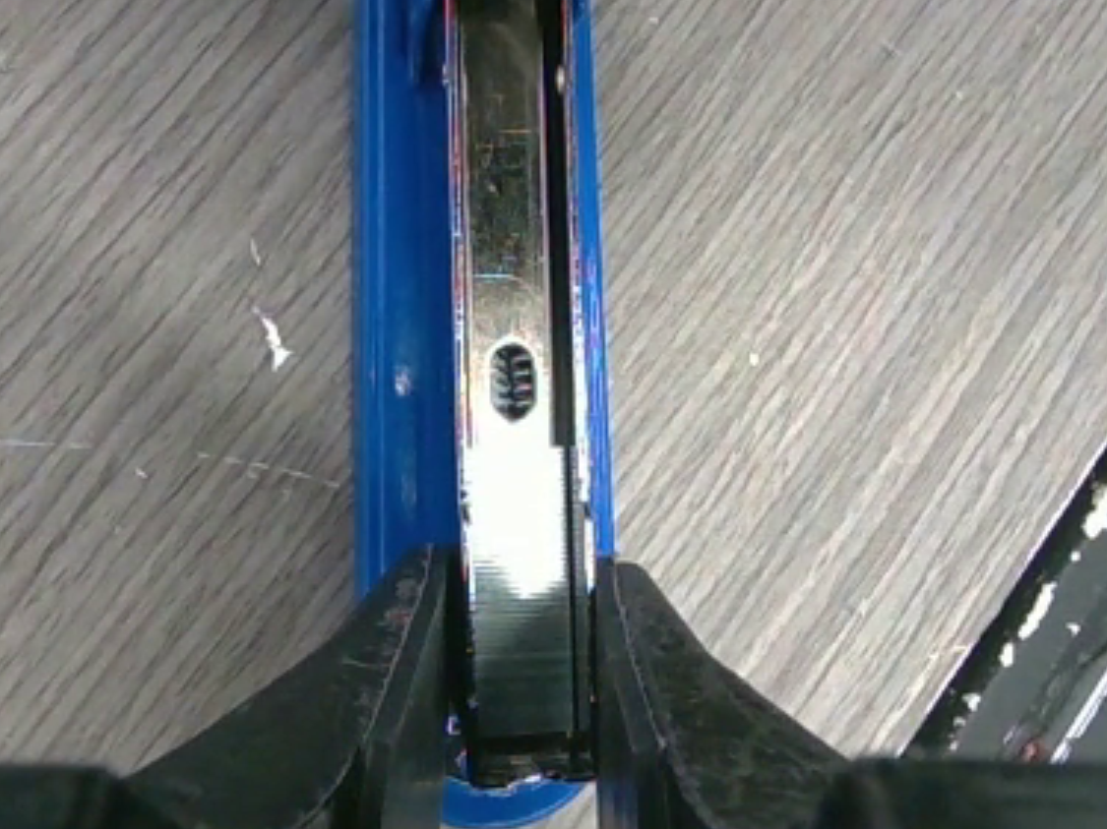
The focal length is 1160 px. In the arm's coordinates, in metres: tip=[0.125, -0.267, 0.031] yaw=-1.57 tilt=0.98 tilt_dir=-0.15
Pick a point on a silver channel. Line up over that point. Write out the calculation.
Silver channel: at (515, 308)
Where the gripper would land: (514, 578)
Offset right in the picture ≈ -0.003 m
Offset up in the picture ≈ 0.033 m
Picture right, in the arm's axes = (cos(yaw), sin(yaw)) = (cos(-1.57), sin(-1.57)) = (0.001, -1.000)
Picture up, in the arm's axes = (-sin(yaw), cos(yaw)) = (1.000, 0.001)
Move = offset right × picture right + offset up × picture up = -0.003 × (0.001, -1.000) + 0.033 × (1.000, 0.001) = (0.033, 0.003) m
Target = tip + move = (0.125, -0.267) + (0.033, 0.003) = (0.158, -0.264) m
Length of the move = √(0.033² + 0.003²) = 0.033 m
Lined up to begin with (within 0.02 m)? 0.033 ≥ 0.02, so no
